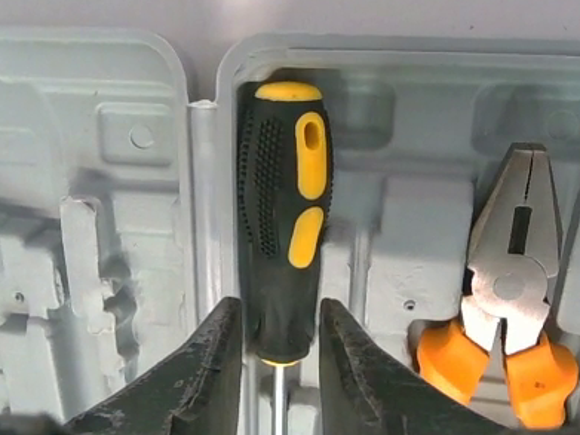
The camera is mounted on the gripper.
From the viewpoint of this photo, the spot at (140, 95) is 0.18 meters away.
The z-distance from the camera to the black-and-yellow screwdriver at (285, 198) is 0.16 meters.
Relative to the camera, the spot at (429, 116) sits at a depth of 0.17 meters.
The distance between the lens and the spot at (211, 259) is 0.18 meters.
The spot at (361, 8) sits 0.17 meters from the camera.
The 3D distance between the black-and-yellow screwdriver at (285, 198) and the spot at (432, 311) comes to 0.06 meters.
